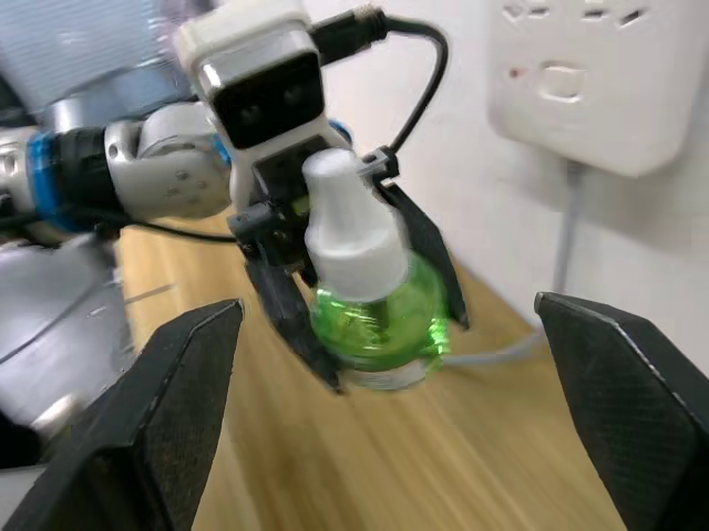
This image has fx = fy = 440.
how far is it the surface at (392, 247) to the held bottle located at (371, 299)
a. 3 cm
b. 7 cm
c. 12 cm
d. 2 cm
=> d
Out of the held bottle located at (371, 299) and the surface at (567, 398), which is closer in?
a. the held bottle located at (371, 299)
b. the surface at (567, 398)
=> b
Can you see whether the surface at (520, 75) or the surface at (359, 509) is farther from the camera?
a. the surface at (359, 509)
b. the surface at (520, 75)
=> a
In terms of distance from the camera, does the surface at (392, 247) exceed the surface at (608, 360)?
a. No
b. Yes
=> b
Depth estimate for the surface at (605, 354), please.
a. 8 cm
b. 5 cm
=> a
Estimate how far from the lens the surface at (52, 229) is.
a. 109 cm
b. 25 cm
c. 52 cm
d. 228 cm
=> b
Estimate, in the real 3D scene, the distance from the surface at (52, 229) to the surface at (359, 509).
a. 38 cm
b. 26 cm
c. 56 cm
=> b
